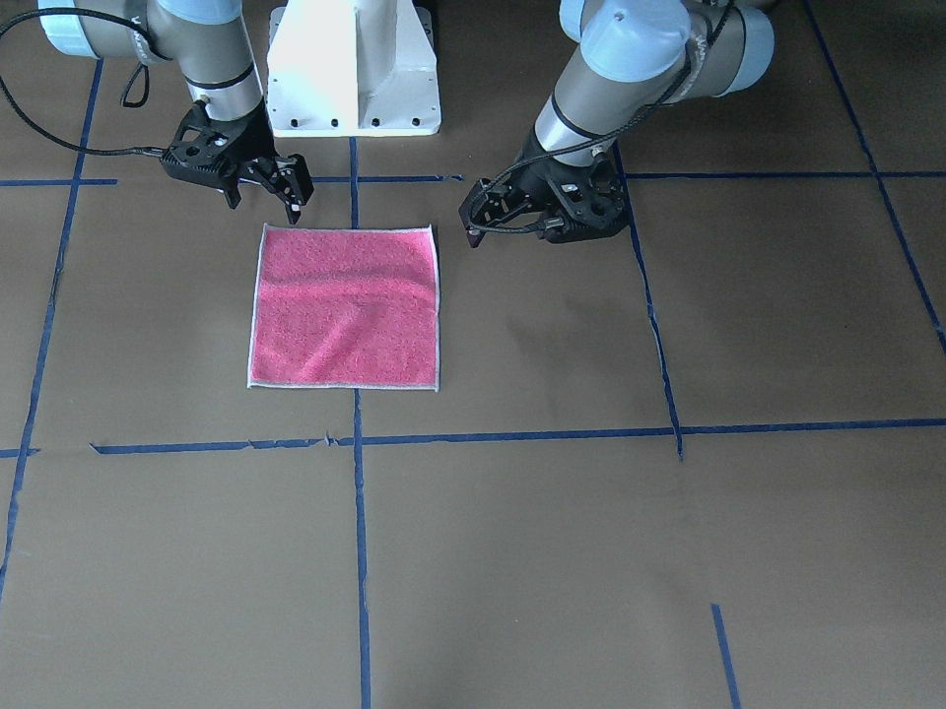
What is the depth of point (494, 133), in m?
1.05
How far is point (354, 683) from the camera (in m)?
0.72
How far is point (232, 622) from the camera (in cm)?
74.9
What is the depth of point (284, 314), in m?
0.90
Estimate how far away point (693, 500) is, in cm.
82.1
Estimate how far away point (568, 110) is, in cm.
60.9
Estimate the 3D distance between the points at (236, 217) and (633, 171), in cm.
59.1
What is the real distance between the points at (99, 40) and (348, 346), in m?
0.43
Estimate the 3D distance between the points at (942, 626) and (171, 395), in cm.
94.6
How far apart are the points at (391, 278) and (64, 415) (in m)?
0.45
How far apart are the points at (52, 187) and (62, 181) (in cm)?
1.6
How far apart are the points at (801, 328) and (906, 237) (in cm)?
25.3
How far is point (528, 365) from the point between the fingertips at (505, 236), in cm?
17.4
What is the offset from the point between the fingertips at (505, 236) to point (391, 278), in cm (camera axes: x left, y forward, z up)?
13.9, 9.9, -3.8
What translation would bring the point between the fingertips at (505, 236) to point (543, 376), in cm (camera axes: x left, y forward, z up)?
-5.9, 6.2, -17.1
